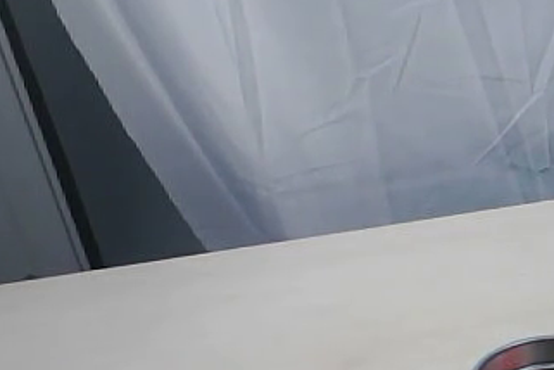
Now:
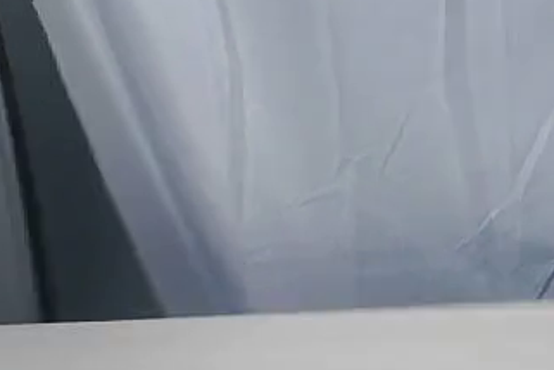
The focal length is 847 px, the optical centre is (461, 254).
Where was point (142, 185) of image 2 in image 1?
[161, 125]
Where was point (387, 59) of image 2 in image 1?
out of view
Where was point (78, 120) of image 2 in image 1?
[88, 66]
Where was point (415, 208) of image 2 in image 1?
[436, 116]
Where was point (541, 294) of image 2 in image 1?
out of view
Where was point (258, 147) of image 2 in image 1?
[269, 72]
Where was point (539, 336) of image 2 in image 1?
out of view
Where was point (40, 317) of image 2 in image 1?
[86, 264]
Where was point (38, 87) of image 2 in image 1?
[48, 39]
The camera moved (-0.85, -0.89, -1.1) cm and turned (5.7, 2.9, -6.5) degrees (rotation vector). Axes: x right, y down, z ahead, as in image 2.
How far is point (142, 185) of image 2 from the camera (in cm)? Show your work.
Match in image 1: (161, 125)
Lens distortion: small
With the camera's turn undone = (161, 125) rotated by (-5.7, -2.9, 6.5) degrees = (128, 173)
Disparity in x = 128 − 142 = -14 px
Pixels from centre = 128 − 461 = -333 px
Depth = (focal length × move right − pixels from centre × move ahead) / disparity = (847 × (-0.85) − (-333) × (-1.1)) / (-14) = (-719.95 − 366.3) / (-14) = -1086.25 / (-14) = 77.6 cm
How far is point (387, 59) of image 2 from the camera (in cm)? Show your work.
Match in image 1: out of view, so can't triangulate
Estimated depth ≈ 73.5 cm
